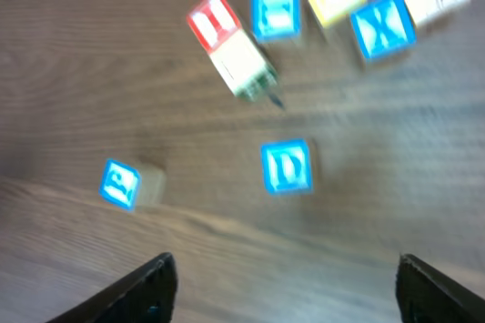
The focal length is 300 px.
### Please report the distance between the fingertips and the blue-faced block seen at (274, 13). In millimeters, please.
154 mm

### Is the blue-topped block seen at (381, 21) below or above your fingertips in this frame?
above

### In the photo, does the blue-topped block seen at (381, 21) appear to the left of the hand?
no

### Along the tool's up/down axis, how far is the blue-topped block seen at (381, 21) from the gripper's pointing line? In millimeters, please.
up by 75 mm

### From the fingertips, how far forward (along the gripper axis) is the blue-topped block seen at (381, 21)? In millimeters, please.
111 mm

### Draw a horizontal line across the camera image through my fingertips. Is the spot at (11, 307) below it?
yes

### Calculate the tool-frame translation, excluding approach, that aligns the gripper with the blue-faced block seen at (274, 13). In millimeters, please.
left by 7 mm; up by 80 mm

